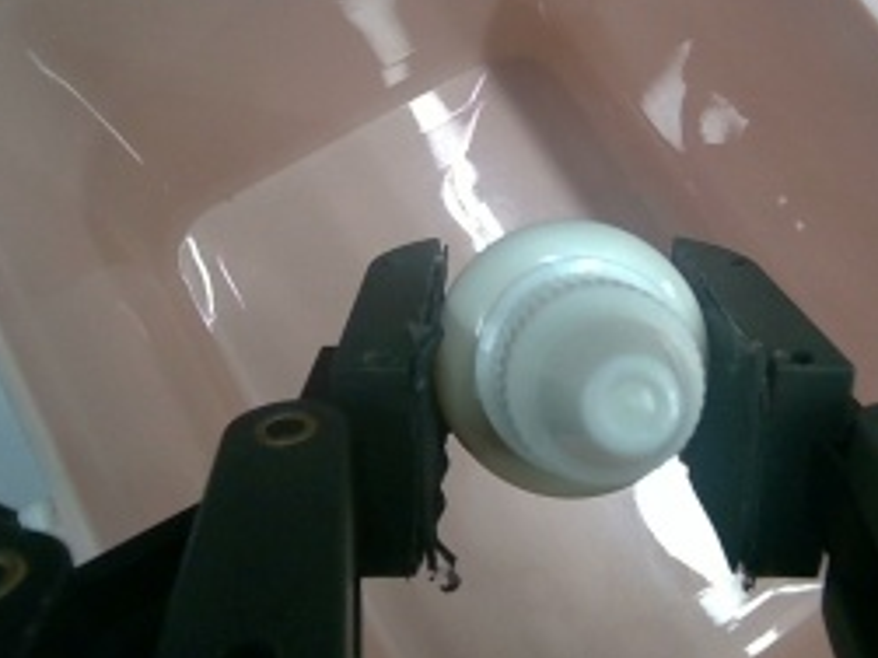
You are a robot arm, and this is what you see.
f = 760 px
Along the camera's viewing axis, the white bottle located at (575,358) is 7 cm out.
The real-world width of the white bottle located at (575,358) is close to 3 cm.
